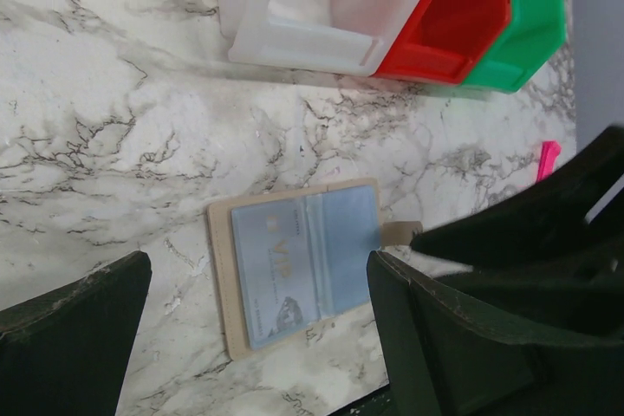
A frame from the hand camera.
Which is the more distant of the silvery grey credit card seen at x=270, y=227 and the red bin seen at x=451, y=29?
the red bin
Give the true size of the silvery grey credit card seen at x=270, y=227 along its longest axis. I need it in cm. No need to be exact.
9 centimetres
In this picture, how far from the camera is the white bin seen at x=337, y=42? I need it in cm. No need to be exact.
24 centimetres
